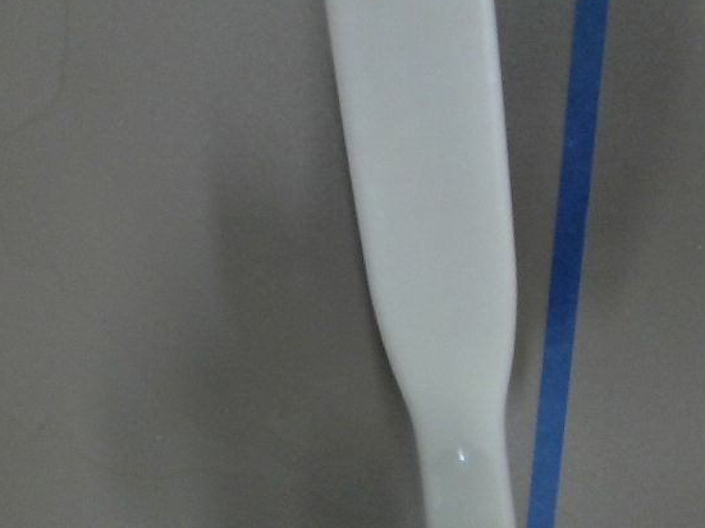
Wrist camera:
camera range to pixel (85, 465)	228 mm
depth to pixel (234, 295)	209 mm
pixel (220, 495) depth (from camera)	225 mm
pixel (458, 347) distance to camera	190 mm
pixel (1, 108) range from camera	205 mm
